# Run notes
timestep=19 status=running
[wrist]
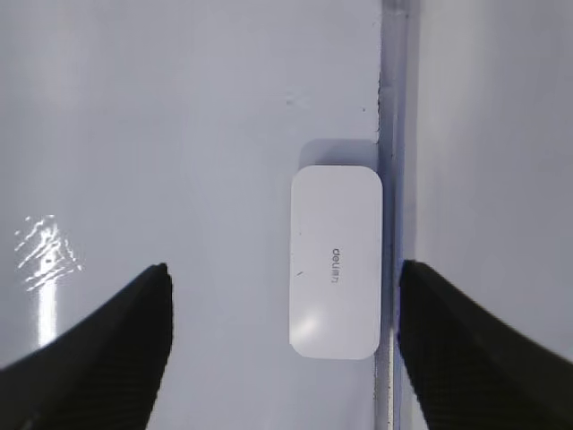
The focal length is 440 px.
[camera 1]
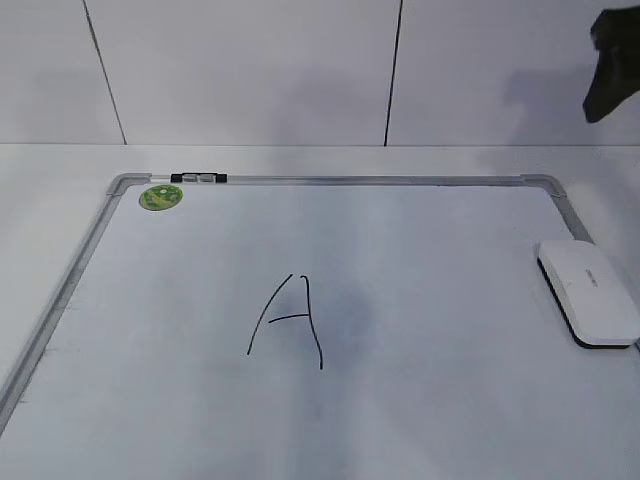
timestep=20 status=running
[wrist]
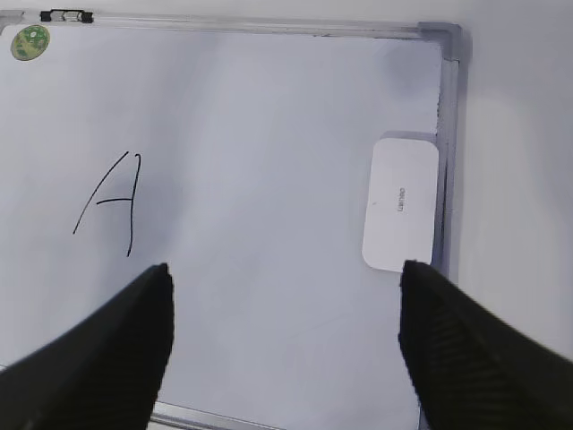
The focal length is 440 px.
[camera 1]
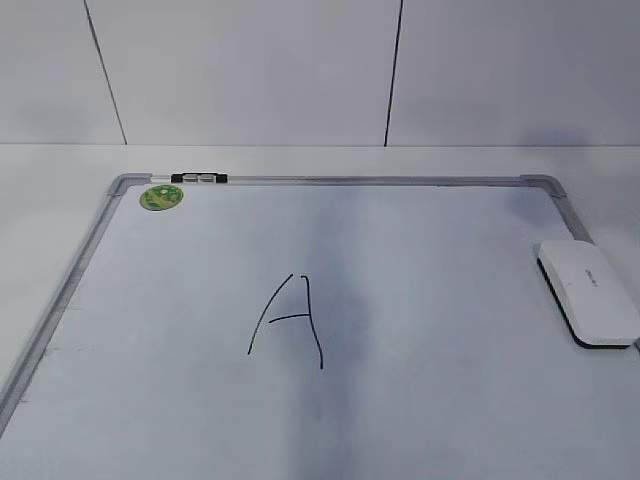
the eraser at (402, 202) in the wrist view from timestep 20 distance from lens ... 43 centimetres
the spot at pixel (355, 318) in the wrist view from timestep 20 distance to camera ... 41 centimetres
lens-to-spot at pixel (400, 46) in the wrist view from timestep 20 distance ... 50 centimetres
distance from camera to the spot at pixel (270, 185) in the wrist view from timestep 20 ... 47 centimetres
